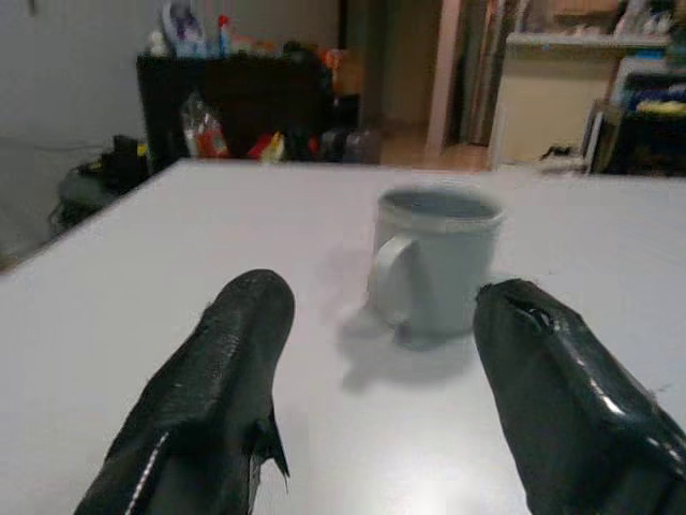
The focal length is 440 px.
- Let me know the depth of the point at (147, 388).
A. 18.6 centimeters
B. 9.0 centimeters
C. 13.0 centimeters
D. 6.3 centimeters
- D
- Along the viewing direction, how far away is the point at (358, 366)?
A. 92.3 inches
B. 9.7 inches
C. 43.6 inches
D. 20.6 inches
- B
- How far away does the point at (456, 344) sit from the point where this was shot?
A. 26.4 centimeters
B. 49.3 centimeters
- A
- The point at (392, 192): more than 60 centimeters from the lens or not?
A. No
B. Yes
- A
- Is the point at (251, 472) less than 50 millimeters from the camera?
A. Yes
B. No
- B
